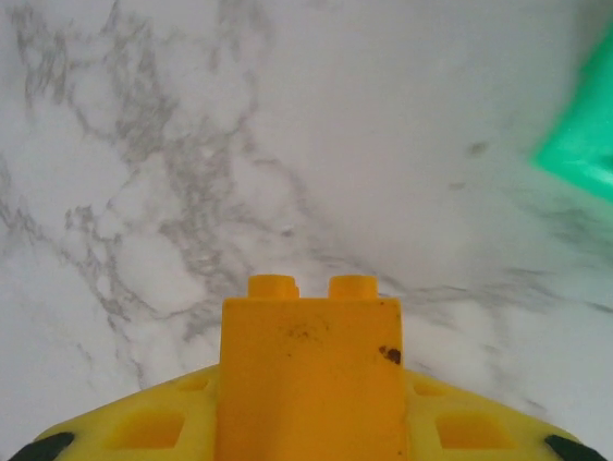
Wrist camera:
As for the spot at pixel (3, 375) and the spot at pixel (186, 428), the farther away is the spot at pixel (3, 375).
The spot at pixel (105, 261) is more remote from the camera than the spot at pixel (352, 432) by 3.7 in.
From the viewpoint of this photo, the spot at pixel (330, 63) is 6.8 in away.
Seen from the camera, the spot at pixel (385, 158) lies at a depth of 6.2 in.
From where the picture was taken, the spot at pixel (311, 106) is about 6.6 in away.
